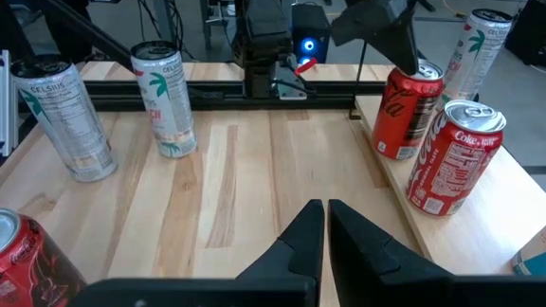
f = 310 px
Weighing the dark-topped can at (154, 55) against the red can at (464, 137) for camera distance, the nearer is the red can.
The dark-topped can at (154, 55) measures 0.056 m across.
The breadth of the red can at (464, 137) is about 0.063 m.
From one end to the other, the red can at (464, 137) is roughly 0.125 m.
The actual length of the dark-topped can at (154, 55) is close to 0.159 m.
